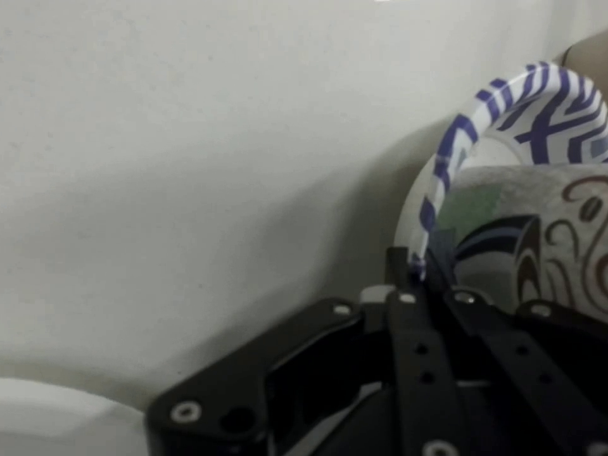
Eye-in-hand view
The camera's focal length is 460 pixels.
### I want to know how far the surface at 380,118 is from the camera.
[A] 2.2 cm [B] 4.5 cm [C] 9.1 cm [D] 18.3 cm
D

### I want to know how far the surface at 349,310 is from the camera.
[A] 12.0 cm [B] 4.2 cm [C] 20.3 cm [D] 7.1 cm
A

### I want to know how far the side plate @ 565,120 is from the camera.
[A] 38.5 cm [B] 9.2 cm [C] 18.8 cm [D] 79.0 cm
C

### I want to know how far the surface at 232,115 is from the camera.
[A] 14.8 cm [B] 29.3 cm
A

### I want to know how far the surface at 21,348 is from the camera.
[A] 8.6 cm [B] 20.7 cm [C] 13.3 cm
C

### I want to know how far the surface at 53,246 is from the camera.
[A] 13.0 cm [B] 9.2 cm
A

